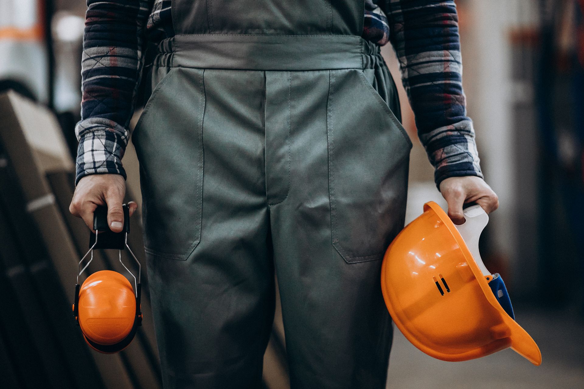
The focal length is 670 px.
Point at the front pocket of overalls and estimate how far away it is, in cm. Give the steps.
Position in the image: (364, 168)
Endpoints: (355, 69), (371, 259)
Span in pixels = sqrt((371 - 355)^2 + (259 - 69)^2) = 191 px
Real span ≈ 30.2 cm
Depth = focal length * real span / span in pixels = 670 * 30.2 / 191 = 105.9 cm
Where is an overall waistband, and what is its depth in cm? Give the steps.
Position in the image: (267, 51)
Endpoints: (159, 51), (379, 55)
Span in pixels = sqrt((379 - 159)^2 + (55 - 51)^2) = 220 px
Real span ≈ 34.2 cm
Depth = focal length * real span / span in pixels = 670 * 34.2 / 220 = 104.2 cm
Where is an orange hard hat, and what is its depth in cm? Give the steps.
Position in the image: (450, 290)
Endpoints: (406, 226), (534, 364)
Span in pixels = sqrt((534 - 406)^2 + (364 - 226)^2) = 188 px
Real span ≈ 29.0 cm
Depth = focal length * real span / span in pixels = 670 * 29.0 / 188 = 103.4 cm
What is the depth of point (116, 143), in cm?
108.2
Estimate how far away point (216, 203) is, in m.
1.030
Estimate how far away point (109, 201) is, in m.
1.036
